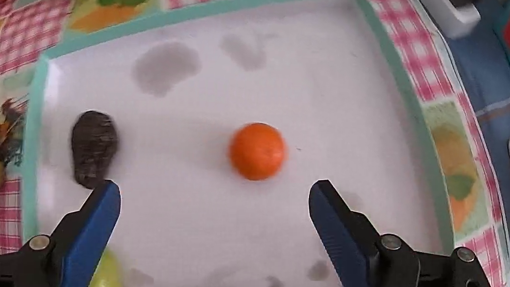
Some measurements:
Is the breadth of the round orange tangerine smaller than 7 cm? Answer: yep
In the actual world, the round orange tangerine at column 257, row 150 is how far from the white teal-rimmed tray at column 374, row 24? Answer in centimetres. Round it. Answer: roughly 15 cm
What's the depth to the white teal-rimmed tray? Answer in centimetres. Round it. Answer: roughly 20 cm
